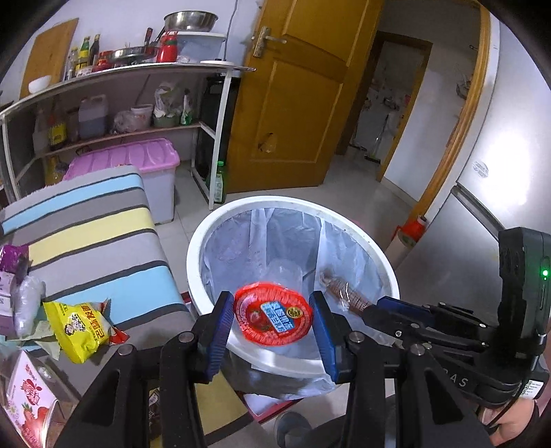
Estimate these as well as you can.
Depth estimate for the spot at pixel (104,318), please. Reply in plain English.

10.7 centimetres from the camera.

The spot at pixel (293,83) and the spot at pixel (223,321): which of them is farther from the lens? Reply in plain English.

I think the spot at pixel (293,83).

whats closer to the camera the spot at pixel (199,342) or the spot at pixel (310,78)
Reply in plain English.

The nearer one is the spot at pixel (199,342).

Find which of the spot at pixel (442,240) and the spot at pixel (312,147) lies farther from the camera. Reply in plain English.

I'd go with the spot at pixel (312,147).

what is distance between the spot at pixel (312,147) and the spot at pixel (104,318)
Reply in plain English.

They're about 142.8 centimetres apart.

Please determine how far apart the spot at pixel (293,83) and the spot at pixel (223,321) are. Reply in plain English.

Approximately 120.7 centimetres.

